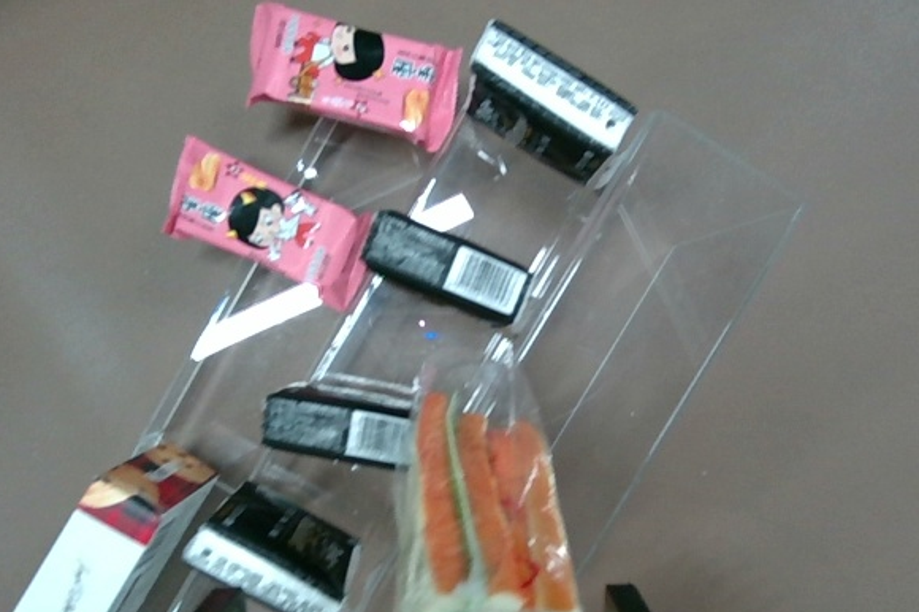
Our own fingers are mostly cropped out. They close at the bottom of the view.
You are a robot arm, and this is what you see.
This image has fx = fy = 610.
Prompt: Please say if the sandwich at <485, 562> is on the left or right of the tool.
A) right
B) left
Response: A

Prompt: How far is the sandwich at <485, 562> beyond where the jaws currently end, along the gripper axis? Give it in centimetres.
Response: 1.5 centimetres.

